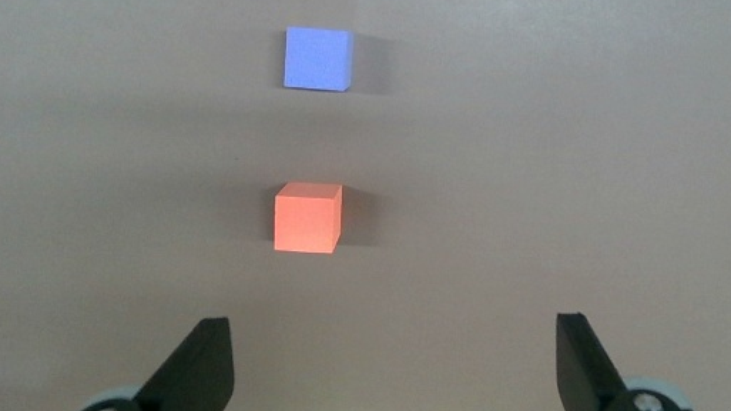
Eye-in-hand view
The approach-axis offset between the TCP and the purple block located at (317, 59) is 401 millimetres.
To reach the orange block located at (307, 217), the hand has to go left.
In the wrist view, the vertical jog that puts the tool tip in line with the purple block located at (317, 59) is 78 millimetres up.
The fingertips would come level with the orange block located at (307, 217) after a forward move of 411 millimetres.
Aligning the TCP with the purple block located at (317, 59) requires a shift to the left.
